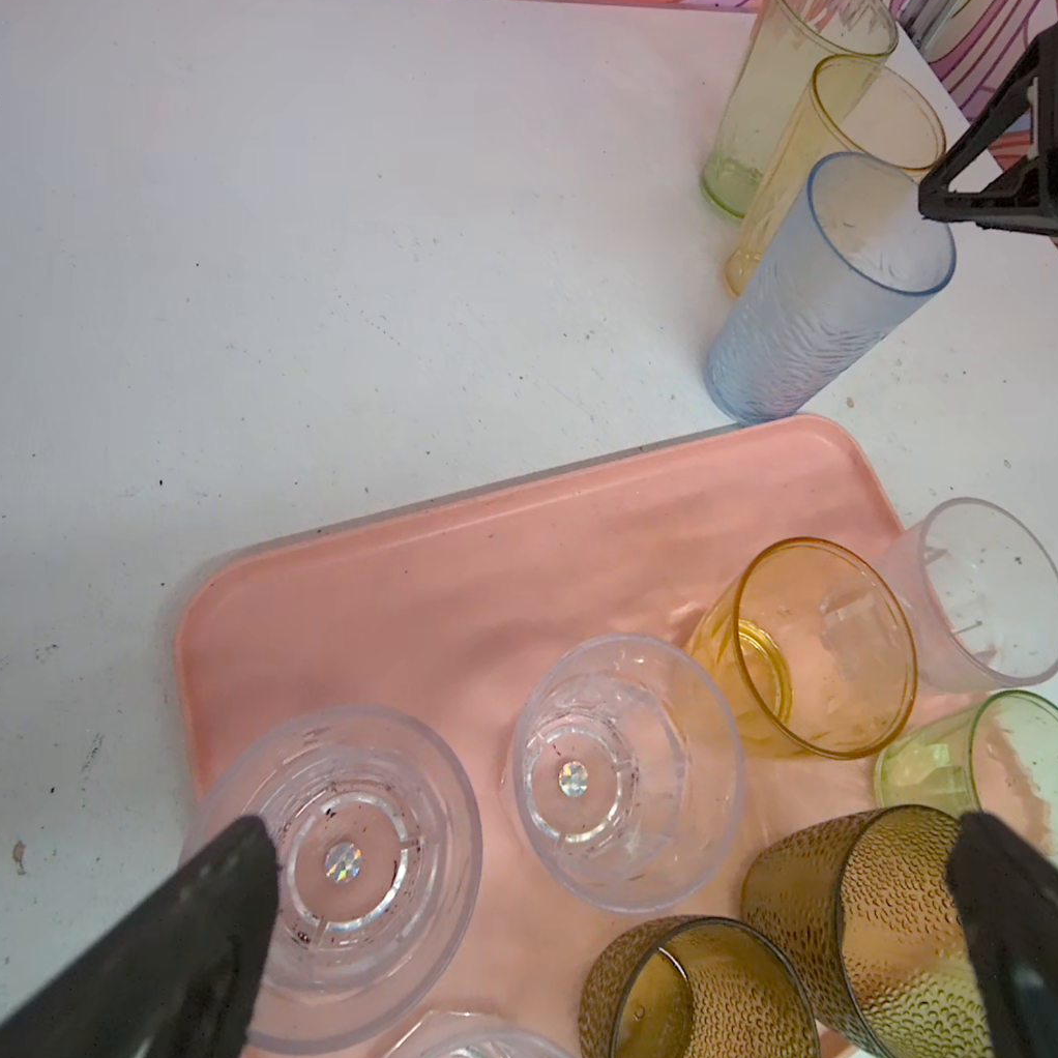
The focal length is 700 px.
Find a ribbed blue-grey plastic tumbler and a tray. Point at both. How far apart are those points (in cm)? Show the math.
Ribbed blue-grey plastic tumbler: pixel (900, 257), depth: about 37.8 cm
Tray: pixel (423, 611), depth: about 32.6 cm
Difference across the image: about 29.7 cm
Depth difference = 37.8 - 32.6 = 5.2 cm
Straight-line distance = sqrt(difference across the image^2 + depth difference^2) = sqrt(29.7^2 + 5.2^2) = 30.2 cm
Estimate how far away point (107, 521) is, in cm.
30.4
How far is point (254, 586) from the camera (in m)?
0.306
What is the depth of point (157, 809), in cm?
26.7
